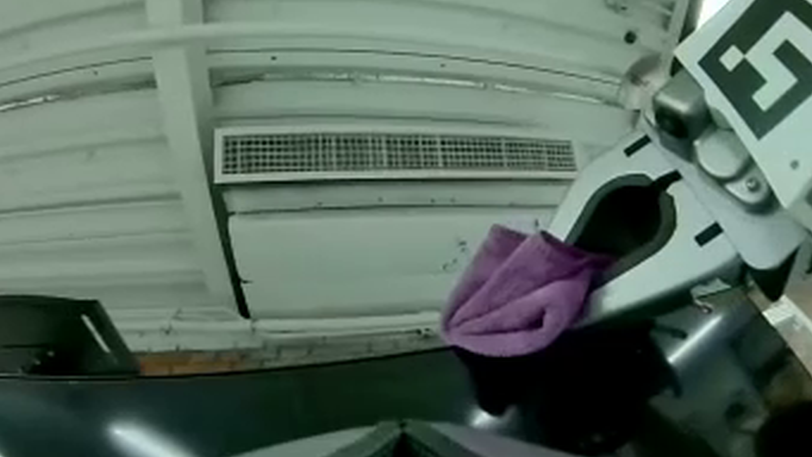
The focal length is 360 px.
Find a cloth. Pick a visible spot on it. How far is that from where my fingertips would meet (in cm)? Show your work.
Where the fingertips would meet: at (415, 408), depth ≈ 11.0 cm
Cloth: at (520, 291), depth ≈ 17.3 cm
Forward = object depth - fingertip depth = 17.3 - 11.0 = 6.3 cm
Right of the fingertips ≈ 5.7 cm
Down from the fingertips ≈ -2.9 cm
Straight-line distance = √(forward² + right² + down²) = √(6.3² + 5.7² + (-2.9)²) = 9.0 cm
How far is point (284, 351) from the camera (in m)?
1.393
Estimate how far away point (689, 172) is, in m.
0.142
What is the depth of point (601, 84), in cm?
135.1
